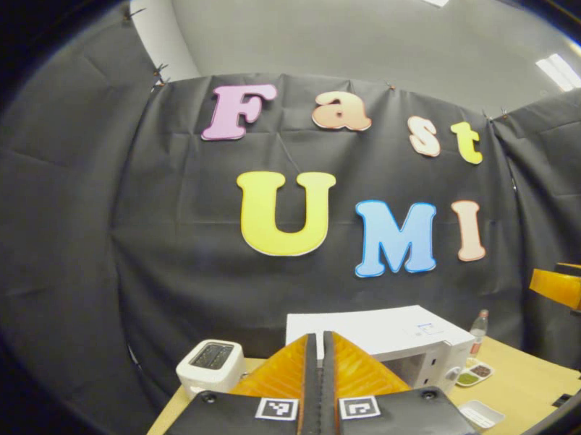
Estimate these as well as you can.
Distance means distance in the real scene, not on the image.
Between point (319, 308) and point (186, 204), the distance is 24.7 in.
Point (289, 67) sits 76.1 in from the camera.
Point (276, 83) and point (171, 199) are 28.6 in apart.
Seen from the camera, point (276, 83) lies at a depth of 35.3 in.
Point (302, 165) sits 33.2 in from the camera.
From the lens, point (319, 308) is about 29.5 in away.
